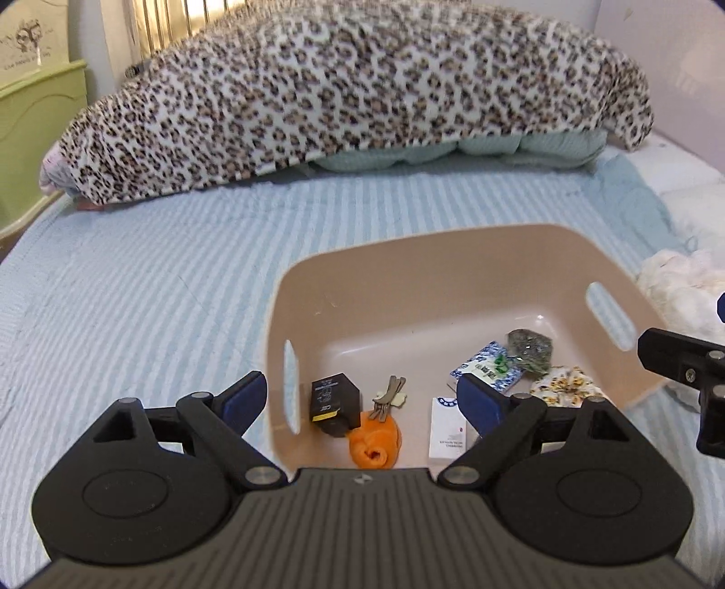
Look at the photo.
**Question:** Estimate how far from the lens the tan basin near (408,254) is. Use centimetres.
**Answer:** 30.1 cm

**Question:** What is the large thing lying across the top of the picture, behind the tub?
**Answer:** It is a bundle of leopard-print fabric, like a blanket or bedding.

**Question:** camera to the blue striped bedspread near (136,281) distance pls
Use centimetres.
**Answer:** 43.6 cm

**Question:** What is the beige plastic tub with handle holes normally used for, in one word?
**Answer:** Storage

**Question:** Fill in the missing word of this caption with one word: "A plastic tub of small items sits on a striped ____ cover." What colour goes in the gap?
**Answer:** Blue

